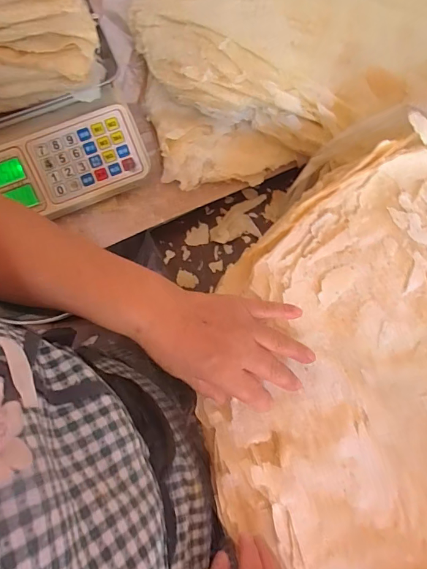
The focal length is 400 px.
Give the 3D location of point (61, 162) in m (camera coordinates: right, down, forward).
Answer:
(-0.186, -0.151, 0.466)

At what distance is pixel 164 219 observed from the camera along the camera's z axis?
1.679 feet

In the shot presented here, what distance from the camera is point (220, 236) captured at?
0.531 metres

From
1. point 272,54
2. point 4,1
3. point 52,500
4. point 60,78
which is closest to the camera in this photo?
point 52,500

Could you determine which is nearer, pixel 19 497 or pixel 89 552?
pixel 19 497

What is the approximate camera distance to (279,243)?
15.10 inches

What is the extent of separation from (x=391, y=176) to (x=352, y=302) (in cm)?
14.2

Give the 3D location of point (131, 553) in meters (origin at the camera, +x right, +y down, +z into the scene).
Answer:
(-0.044, 0.140, 0.222)

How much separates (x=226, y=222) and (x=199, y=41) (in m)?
0.238

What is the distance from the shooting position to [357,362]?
0.400m

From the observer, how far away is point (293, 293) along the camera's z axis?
0.388m

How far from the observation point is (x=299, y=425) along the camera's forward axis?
15.08 inches

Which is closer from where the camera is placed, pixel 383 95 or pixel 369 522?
pixel 369 522

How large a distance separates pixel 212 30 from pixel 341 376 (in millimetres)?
450

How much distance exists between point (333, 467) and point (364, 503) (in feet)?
0.128

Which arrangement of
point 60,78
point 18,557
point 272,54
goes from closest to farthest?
point 18,557
point 60,78
point 272,54

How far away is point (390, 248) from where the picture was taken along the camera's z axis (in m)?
0.410

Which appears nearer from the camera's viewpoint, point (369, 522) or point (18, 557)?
point (18, 557)

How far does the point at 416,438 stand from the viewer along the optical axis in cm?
39.9

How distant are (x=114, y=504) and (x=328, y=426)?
225 millimetres

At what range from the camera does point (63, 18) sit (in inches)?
14.35

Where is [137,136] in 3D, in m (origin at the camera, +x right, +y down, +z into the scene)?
(-0.097, -0.192, 0.487)

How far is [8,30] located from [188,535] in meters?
0.483
